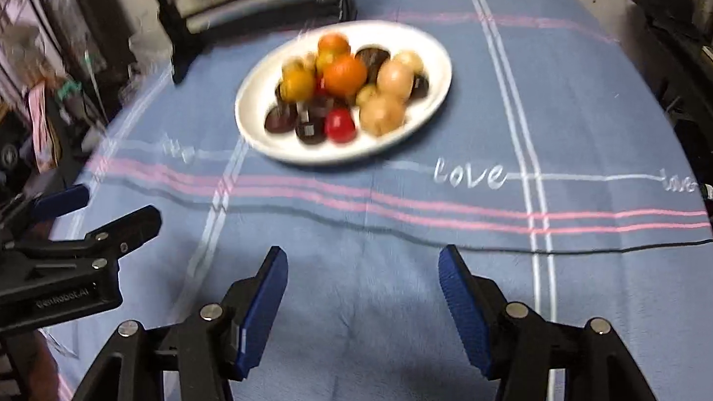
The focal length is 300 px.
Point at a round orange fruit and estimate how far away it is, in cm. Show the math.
Pixel: (345, 75)
Edge pixels: (329, 66), (361, 88)
Size in pixels = √((361 - 329)² + (88 - 66)²) = 39 px
True size ≈ 4.0 cm
Distance = focal length · true size / size in pixels = 300 · 4.0 / 39 = 30.8 cm
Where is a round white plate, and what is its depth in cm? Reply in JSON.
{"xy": [433, 89], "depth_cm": 31.2}
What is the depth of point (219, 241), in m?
0.272
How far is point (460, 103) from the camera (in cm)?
31.2
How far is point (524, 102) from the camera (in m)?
0.293
